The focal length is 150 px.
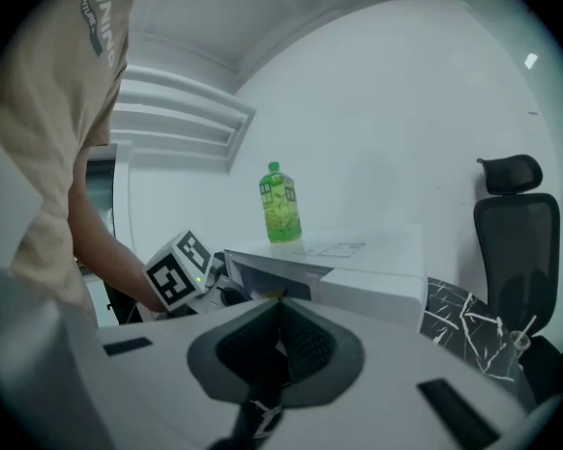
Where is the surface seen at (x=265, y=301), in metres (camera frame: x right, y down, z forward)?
(-0.012, 0.058, 0.102)

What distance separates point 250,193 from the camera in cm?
121.8

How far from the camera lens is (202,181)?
1.241 meters

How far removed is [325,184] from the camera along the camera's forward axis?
30.63 inches

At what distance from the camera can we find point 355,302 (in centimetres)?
9.8

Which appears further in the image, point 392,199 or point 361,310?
point 392,199

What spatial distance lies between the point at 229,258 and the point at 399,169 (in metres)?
0.768

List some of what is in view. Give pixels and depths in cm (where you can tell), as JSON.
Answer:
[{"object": "black office chair", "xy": [518, 209]}, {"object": "microwave", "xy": [358, 267], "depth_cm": 13.1}]

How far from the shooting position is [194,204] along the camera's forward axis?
1179 mm

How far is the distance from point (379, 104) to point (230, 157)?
4.381 ft

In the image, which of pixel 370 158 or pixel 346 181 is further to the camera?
pixel 346 181

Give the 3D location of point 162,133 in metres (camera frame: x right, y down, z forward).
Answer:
(-1.073, -0.826, 0.976)

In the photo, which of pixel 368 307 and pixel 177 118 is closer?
pixel 368 307

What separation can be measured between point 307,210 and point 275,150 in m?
0.502

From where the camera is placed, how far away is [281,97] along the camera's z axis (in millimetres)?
873

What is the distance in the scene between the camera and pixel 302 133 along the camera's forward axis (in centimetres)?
82.1

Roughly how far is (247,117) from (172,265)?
1.459 m

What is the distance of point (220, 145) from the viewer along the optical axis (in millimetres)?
1384
